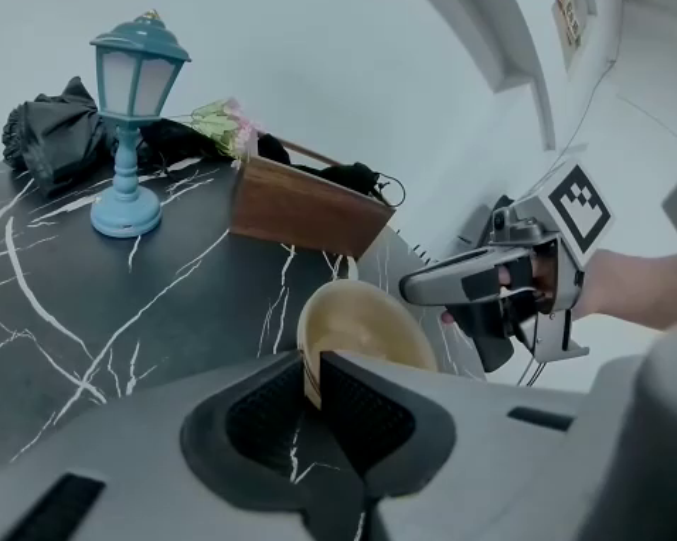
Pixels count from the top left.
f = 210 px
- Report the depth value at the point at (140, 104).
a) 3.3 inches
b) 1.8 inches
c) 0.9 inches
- a
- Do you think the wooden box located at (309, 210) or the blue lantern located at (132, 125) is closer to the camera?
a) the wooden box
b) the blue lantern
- b
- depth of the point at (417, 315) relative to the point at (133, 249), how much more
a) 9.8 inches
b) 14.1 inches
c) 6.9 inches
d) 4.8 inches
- c
